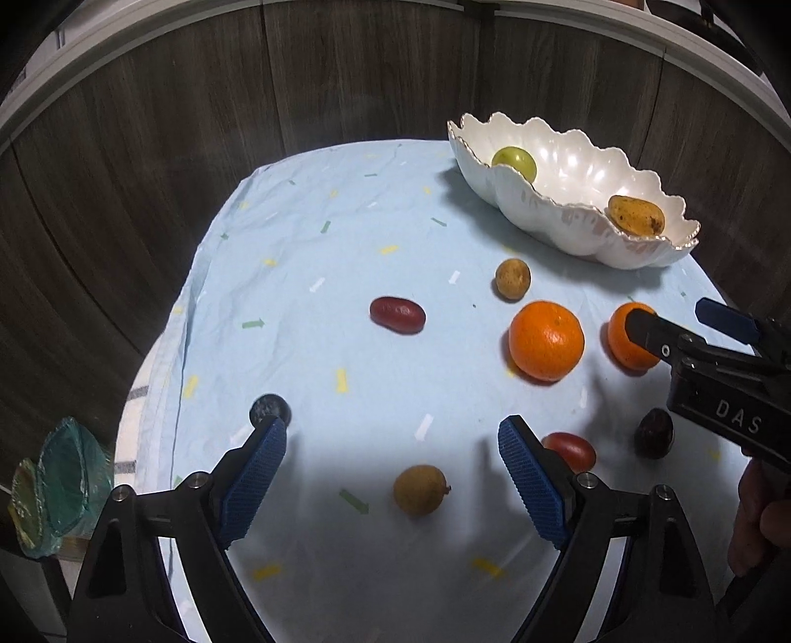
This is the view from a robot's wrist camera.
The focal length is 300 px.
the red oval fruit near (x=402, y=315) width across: 19 millimetres.
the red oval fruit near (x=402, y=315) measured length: 34 millimetres.
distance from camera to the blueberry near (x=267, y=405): 140 millimetres.
